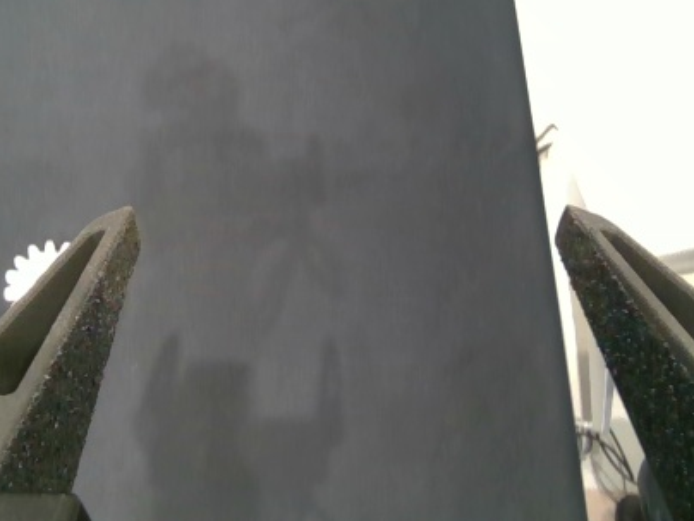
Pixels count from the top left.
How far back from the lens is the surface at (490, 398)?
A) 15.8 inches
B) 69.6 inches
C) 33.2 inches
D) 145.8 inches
A) 15.8 inches

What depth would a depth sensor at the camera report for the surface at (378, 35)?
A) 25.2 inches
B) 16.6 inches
B) 16.6 inches

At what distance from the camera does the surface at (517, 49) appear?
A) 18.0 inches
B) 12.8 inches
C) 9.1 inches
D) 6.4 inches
A) 18.0 inches

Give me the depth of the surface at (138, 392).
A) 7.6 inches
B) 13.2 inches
B) 13.2 inches

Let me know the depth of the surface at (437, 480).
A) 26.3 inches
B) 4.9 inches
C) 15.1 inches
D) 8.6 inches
C) 15.1 inches

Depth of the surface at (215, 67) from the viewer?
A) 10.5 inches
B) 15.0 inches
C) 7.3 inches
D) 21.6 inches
B) 15.0 inches

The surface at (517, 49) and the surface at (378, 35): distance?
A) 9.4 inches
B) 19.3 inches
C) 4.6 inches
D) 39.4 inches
C) 4.6 inches

